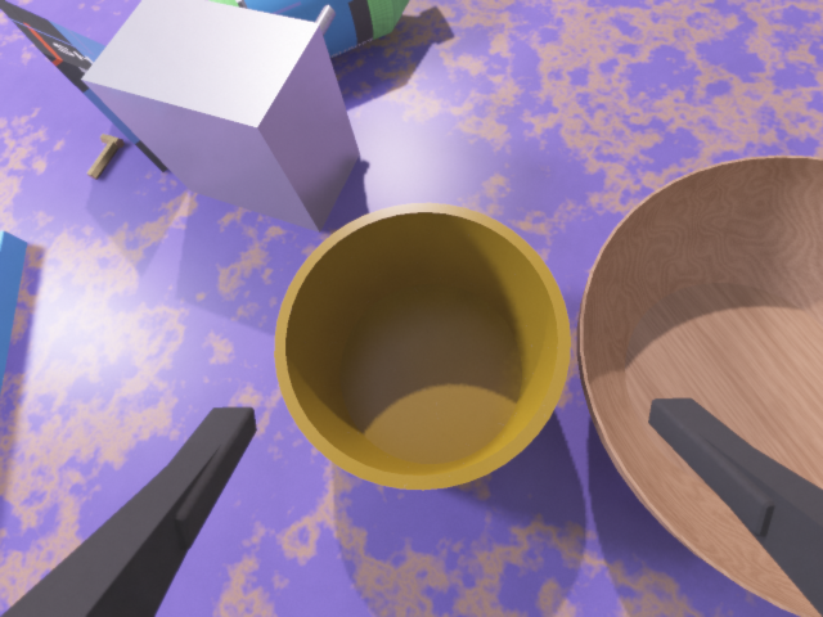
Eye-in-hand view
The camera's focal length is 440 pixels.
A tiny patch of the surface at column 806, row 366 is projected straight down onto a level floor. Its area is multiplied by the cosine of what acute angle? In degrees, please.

0 deg

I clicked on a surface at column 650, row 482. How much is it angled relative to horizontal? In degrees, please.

53 deg

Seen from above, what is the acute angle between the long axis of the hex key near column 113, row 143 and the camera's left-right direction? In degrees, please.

69 deg

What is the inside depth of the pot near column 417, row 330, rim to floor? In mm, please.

72 mm

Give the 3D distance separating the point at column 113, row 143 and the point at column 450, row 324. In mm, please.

277 mm

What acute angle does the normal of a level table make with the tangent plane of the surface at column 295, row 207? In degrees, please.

0 deg

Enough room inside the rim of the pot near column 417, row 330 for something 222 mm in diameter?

Nope

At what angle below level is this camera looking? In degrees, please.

70 deg

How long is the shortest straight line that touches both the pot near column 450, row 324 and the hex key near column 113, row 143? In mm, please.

217 mm

